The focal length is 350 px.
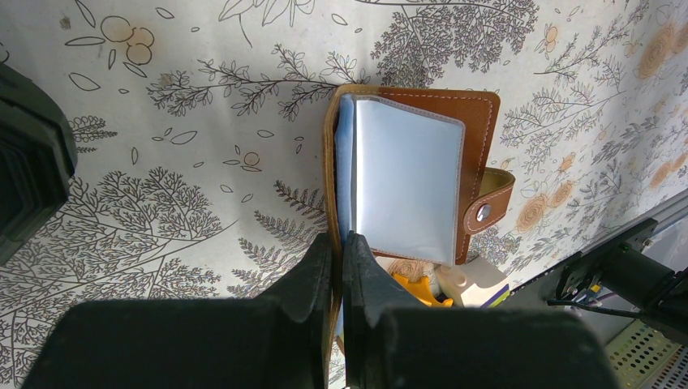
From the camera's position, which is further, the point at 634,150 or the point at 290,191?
the point at 634,150

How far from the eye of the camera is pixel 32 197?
90 millimetres

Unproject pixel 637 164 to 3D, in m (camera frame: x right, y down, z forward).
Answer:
(0.335, -0.038, 0.396)

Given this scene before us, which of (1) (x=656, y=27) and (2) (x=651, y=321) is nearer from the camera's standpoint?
(1) (x=656, y=27)

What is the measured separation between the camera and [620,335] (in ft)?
2.54

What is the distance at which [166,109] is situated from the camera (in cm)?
14.2

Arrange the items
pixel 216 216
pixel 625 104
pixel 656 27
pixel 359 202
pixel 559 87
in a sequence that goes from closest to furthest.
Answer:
pixel 359 202, pixel 216 216, pixel 559 87, pixel 656 27, pixel 625 104

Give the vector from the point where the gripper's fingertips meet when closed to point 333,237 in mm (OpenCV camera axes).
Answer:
(-2, -4, -20)

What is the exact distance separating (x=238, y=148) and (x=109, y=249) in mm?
74

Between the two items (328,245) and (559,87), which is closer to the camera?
(328,245)

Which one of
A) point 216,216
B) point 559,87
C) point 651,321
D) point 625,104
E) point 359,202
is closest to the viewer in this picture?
point 359,202

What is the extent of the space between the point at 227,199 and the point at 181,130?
4.1 cm

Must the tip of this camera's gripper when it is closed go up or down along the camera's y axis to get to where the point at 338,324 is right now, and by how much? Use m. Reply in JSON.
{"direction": "down", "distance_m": 0.025}

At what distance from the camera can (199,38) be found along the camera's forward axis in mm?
136

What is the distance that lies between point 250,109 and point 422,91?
0.266 feet

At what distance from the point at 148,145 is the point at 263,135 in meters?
0.05

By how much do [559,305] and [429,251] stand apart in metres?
0.39

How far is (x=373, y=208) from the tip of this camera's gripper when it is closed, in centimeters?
2.3

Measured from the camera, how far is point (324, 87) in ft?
0.56

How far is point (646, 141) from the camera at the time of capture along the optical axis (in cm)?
37.7

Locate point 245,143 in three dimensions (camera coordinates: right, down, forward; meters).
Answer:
(-0.047, -0.026, 0.165)

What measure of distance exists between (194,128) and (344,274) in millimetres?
99

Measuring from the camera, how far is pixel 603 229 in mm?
439

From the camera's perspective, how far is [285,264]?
8.38 inches

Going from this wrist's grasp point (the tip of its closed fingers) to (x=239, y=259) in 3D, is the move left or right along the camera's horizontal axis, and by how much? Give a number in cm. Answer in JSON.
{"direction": "left", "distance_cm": 5.7}

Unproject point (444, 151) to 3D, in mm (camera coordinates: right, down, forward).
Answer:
(45, -21, 158)

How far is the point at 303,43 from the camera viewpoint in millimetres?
156
